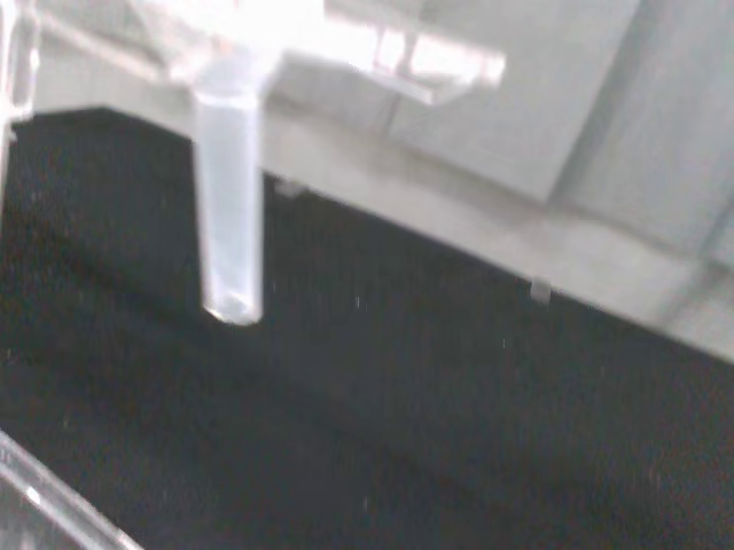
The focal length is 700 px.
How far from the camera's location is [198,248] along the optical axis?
0.475 metres

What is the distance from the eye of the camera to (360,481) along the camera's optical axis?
1.022 ft

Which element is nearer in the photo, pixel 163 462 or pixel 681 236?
pixel 163 462

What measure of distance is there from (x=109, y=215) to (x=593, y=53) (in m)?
0.636

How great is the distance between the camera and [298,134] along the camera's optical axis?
3.328 ft

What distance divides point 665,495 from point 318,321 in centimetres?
21.9

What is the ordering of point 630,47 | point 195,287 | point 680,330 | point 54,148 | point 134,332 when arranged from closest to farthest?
point 134,332
point 195,287
point 54,148
point 630,47
point 680,330

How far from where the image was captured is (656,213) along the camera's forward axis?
3.038ft

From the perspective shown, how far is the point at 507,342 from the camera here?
0.497 metres

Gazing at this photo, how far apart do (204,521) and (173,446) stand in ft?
0.140

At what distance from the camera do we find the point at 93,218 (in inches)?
18.33

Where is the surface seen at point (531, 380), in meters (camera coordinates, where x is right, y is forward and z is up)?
(0.104, 0.454, -0.068)

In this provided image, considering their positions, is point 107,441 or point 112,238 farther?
point 112,238

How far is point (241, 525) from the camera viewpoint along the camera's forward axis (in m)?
0.268

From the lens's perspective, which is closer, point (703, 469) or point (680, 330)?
point (703, 469)

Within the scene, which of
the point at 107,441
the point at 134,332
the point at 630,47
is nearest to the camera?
the point at 107,441

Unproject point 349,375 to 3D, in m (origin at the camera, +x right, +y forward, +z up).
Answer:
(-0.012, 0.389, -0.055)

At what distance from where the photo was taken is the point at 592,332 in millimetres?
565

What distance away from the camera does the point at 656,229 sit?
0.934 metres

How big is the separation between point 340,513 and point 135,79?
0.933 metres

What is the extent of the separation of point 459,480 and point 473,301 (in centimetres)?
22.6

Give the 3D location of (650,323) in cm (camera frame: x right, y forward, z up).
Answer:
(39.3, 98.7, -6.7)

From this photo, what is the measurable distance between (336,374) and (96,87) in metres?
0.862
